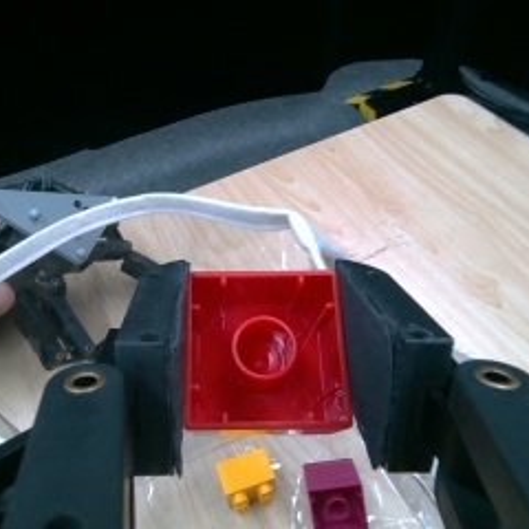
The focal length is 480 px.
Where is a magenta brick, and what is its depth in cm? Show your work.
Pixel: (333, 490)
Edge pixels: (307, 500), (361, 491)
Span in the image = sqrt((361 - 307)^2 + (500 - 491)^2) = 55 px
Real span: about 3.2 cm
Distance = focal length * real span / span in the image = 480 * 3.2 / 55 = 27.9 cm
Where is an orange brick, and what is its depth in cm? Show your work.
Pixel: (245, 481)
Edge pixels: (222, 489), (274, 470)
Span in the image = sqrt((274 - 222)^2 + (489 - 470)^2) = 55 px
Real span: about 3.2 cm
Distance = focal length * real span / span in the image = 480 * 3.2 / 55 = 27.9 cm
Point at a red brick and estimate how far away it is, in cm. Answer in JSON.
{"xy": [265, 349], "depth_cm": 9.9}
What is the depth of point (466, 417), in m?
0.064
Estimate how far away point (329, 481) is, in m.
0.278
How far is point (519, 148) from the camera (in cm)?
48.7
